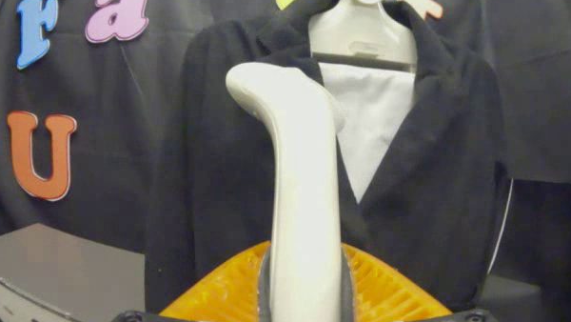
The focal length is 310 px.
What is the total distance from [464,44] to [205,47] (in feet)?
2.797

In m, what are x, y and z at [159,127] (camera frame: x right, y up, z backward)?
(-0.327, 0.091, -0.742)

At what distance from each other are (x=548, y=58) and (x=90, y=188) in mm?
1319

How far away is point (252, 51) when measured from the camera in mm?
296

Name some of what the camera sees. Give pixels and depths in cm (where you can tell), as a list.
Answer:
- white panel (374, 122): 30.5 cm
- white hanger (363, 29)
- dark jacket (444, 173): 29.8 cm
- cream-white garment steamer (300, 204): 12.6 cm
- thin white cord (502, 227)

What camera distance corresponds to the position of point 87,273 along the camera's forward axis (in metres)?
0.461

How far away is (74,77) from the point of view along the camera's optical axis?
695 mm

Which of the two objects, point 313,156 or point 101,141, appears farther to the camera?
point 101,141

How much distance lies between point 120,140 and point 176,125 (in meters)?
0.545

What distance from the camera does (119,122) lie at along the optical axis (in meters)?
0.728

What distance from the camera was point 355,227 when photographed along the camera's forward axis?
0.278 m

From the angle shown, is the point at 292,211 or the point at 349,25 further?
the point at 349,25

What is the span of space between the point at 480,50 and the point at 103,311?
121.5cm

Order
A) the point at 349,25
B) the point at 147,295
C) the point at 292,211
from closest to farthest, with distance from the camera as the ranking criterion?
1. the point at 292,211
2. the point at 147,295
3. the point at 349,25

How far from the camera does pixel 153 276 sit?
0.279 meters

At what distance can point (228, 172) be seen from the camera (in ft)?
0.955

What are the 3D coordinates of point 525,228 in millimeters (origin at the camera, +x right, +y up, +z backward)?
(715, -270, -699)

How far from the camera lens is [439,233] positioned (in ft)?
0.969
